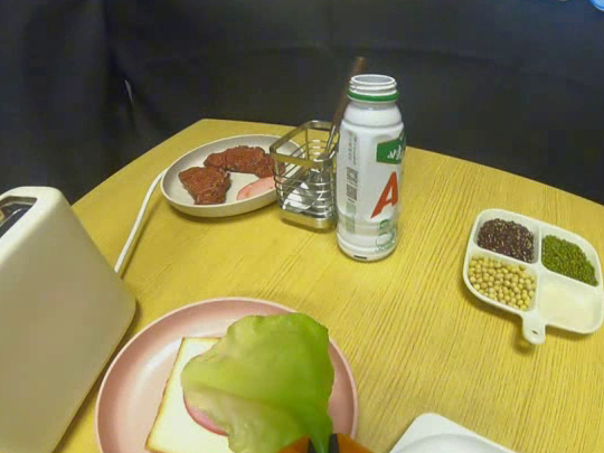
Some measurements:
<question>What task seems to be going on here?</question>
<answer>A sandwich seems to be being put together on the pink plate.</answer>
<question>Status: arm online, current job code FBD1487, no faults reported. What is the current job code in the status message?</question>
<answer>The current job code is FBD1487.</answer>
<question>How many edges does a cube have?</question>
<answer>Twelve edges</answer>
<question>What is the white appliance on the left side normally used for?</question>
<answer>It is normally used for toasting slices of bread.</answer>
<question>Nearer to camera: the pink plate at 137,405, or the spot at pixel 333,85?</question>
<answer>the pink plate at 137,405</answer>
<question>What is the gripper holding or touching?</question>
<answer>The gripper appears to be holding a green lettuce leaf.</answer>
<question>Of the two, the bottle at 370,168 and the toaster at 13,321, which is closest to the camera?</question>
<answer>the toaster</answer>
